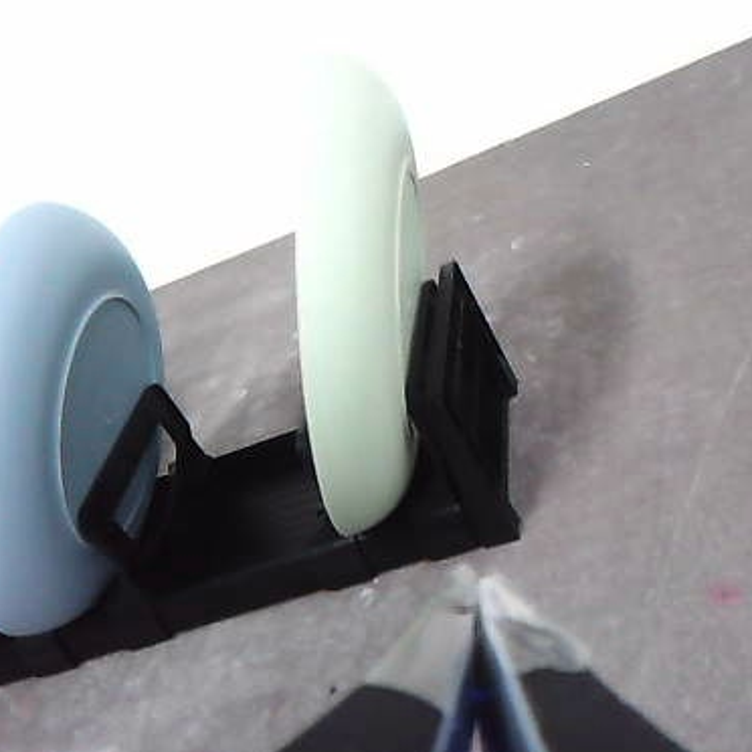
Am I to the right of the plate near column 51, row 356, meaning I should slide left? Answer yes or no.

Yes.

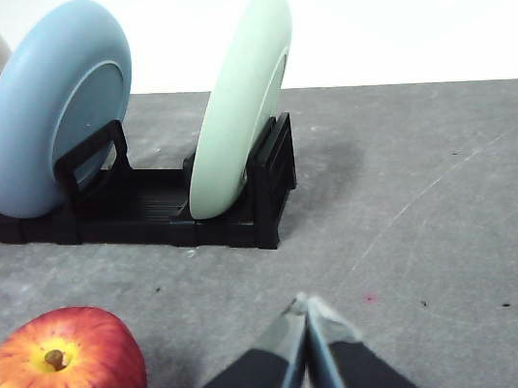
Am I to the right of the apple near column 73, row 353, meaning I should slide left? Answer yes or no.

Yes.

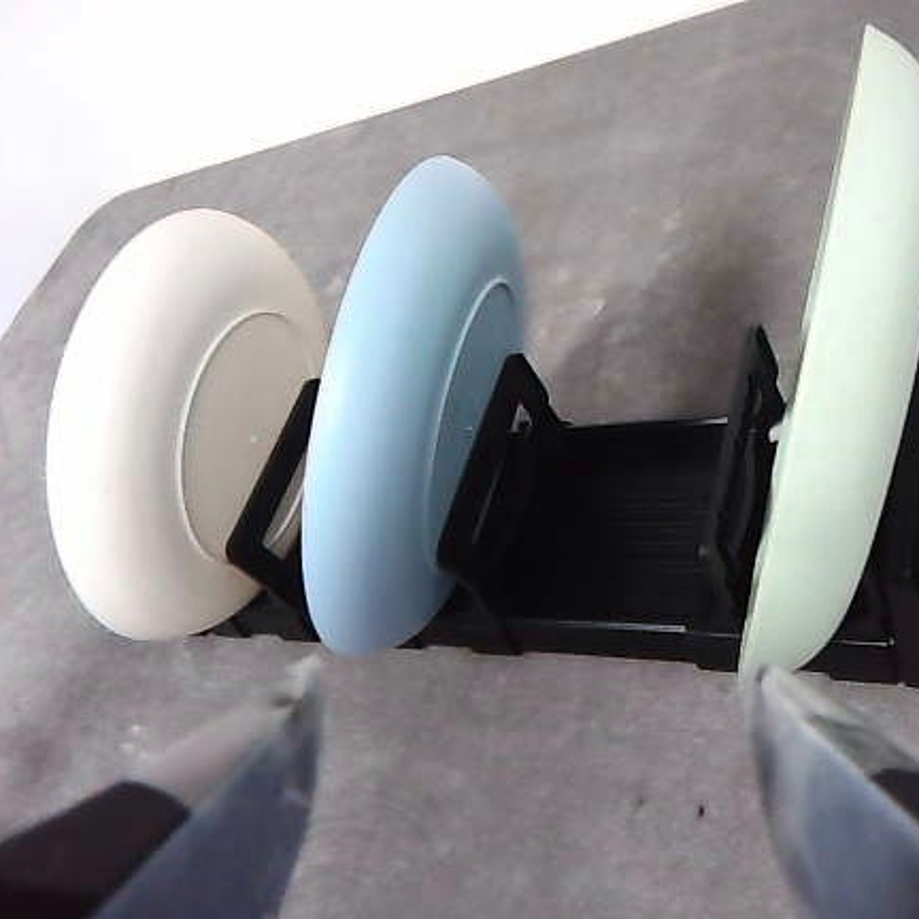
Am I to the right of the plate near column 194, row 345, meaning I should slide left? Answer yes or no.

Yes.

